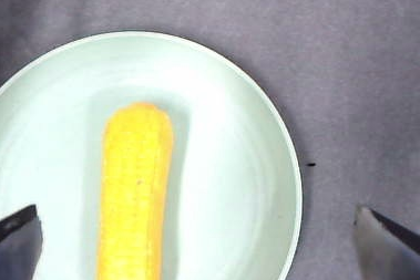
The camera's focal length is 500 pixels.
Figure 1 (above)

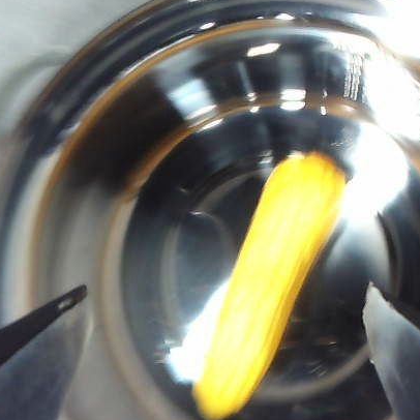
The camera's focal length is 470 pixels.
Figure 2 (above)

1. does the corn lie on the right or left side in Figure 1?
Left.
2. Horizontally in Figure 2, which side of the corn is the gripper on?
Left.
